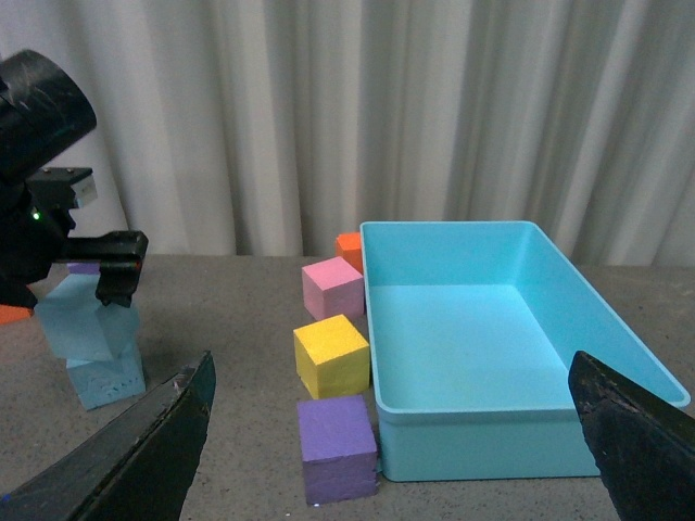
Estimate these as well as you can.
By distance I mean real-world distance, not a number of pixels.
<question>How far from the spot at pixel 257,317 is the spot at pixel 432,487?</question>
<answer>309 mm</answer>
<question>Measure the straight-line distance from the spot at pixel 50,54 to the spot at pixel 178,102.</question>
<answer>169 mm</answer>
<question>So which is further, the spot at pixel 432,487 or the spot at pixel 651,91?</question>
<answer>the spot at pixel 651,91</answer>
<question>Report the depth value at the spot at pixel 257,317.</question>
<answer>576 mm</answer>
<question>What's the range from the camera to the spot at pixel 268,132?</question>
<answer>628 mm</answer>
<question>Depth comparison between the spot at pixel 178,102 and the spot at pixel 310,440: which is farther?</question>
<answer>the spot at pixel 178,102</answer>
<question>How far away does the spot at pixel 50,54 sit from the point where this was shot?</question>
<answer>566 mm</answer>
